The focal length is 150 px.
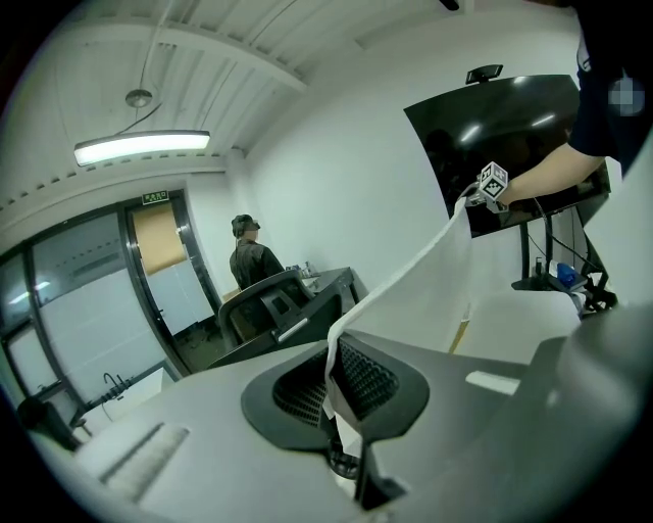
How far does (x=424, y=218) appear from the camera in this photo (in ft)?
3.41

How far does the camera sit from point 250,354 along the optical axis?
313 millimetres

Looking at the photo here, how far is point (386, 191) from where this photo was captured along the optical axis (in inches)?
44.56

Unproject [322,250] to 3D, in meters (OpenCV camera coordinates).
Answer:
(-0.052, -0.067, 1.649)

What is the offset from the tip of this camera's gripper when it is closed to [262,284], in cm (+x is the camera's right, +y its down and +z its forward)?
(-19.0, 2.4, 29.8)

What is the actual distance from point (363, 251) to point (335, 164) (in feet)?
2.76

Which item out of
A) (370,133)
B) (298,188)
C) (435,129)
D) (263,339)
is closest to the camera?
(263,339)

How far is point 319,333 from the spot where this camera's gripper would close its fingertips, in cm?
48.1

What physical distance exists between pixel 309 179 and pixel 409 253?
1.18 meters

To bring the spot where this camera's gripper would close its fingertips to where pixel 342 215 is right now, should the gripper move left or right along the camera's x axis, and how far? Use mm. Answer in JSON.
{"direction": "right", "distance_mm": 128}

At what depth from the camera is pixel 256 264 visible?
1072 mm

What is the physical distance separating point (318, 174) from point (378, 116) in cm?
73.1

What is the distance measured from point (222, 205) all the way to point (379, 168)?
6.710 feet

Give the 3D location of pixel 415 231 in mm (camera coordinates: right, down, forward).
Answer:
(693, -202, 1106)

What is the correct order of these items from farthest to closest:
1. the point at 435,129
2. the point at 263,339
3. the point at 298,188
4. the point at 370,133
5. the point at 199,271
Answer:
the point at 199,271
the point at 298,188
the point at 370,133
the point at 435,129
the point at 263,339

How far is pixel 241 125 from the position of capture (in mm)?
1403

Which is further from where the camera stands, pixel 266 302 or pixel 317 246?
pixel 317 246

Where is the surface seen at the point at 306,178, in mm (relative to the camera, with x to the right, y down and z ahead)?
(-217, -809, 1469)

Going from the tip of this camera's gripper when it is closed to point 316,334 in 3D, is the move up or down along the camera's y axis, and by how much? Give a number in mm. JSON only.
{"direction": "down", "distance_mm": 227}

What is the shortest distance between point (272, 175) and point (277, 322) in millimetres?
1870

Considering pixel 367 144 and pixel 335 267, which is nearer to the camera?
pixel 367 144

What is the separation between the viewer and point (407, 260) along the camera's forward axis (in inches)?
47.73

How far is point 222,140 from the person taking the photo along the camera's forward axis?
149.7 cm

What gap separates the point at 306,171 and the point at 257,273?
3.630ft

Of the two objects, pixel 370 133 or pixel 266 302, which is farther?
pixel 370 133

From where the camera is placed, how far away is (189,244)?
1678mm

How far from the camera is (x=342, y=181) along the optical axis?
4.239 ft
